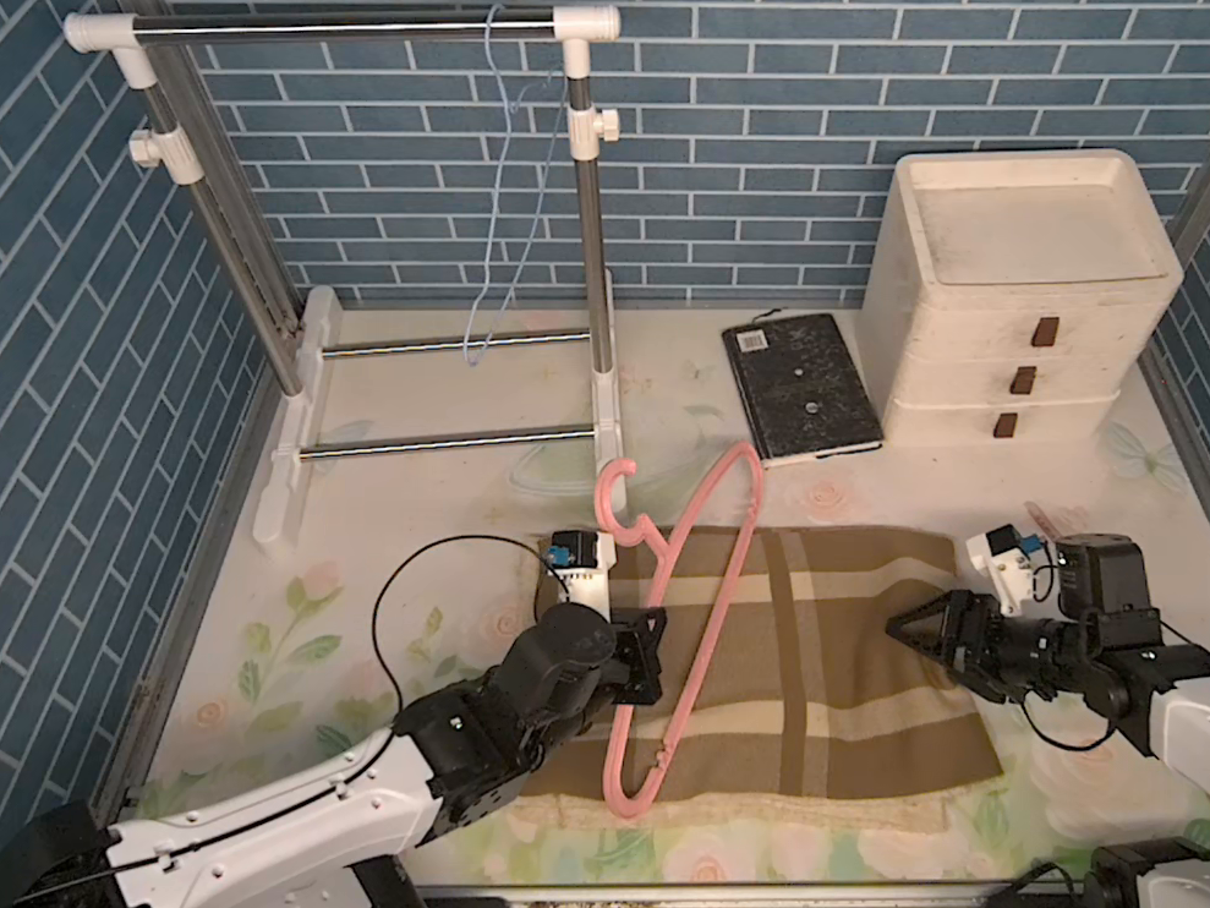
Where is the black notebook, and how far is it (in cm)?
(804, 393), 111.2 cm
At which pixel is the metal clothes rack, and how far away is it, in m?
(302, 343), 1.142 m
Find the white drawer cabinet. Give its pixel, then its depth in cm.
(1006, 296), 90.7 cm
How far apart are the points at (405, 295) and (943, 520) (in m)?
0.771
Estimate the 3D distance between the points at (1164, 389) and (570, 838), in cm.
93.7
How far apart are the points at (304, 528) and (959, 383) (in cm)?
75.5
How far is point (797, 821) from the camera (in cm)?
81.4
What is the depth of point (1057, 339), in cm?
94.6
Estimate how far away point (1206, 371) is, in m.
1.150
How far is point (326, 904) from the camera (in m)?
0.609
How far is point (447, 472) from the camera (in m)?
1.060
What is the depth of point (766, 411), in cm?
109.8
